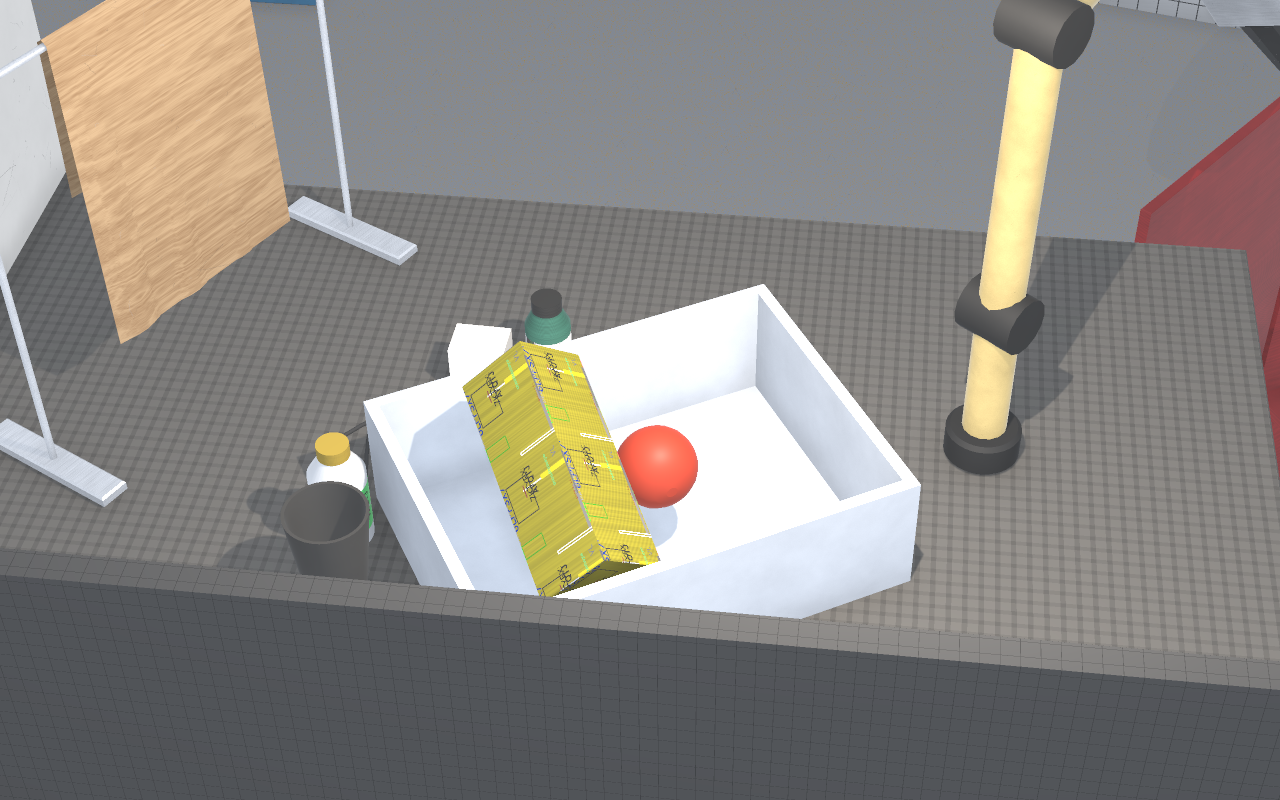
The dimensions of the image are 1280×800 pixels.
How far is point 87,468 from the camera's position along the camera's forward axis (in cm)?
192.2

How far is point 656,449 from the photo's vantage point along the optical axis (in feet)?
5.75

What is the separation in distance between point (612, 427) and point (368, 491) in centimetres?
25.9

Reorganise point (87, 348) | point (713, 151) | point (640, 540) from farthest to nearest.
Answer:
1. point (713, 151)
2. point (87, 348)
3. point (640, 540)

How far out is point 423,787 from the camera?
1.23 meters

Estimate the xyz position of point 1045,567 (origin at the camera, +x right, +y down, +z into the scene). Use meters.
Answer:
(0.364, 0.150, 1.829)

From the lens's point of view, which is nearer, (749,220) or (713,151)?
(749,220)

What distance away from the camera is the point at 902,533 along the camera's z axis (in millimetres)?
1770

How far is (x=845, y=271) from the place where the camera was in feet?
7.04

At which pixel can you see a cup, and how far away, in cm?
(328, 522), 180.2 cm

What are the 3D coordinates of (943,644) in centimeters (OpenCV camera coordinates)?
(16.3, 13.2, 109.8)

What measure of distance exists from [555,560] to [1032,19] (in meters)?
0.58

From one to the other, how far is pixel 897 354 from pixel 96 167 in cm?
79.4

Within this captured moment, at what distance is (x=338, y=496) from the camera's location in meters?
1.78

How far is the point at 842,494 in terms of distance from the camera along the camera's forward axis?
187.9 centimetres

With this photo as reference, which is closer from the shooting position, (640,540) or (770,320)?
(640,540)

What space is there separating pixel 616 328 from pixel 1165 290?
610mm

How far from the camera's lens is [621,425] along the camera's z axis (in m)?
1.97
